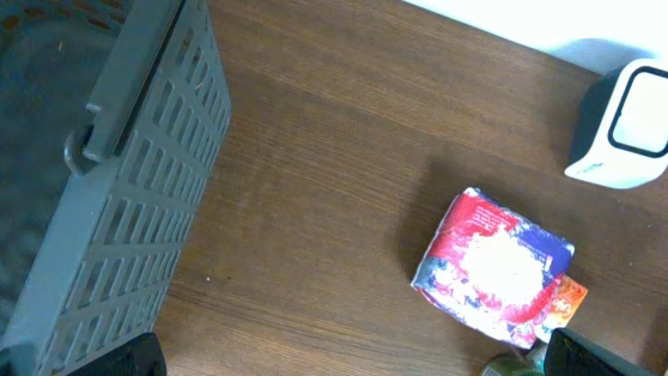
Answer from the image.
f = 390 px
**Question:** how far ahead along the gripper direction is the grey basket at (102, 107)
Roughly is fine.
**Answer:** About 0.10 meters along the axis.

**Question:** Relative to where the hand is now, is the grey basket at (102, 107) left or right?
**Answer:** I'd say left.

